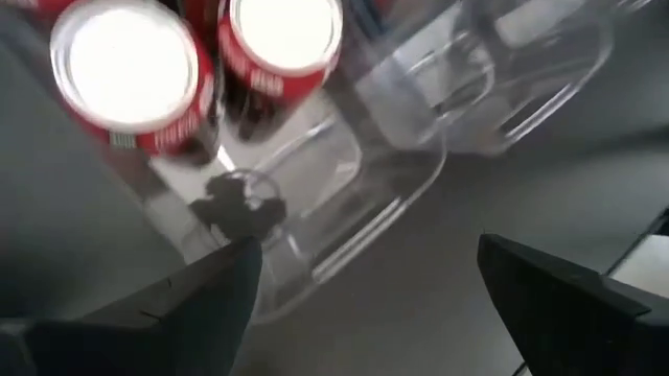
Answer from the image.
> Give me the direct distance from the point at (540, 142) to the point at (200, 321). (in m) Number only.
0.407
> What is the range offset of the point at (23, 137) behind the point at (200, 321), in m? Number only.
0.157
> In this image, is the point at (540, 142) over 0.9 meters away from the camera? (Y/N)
N
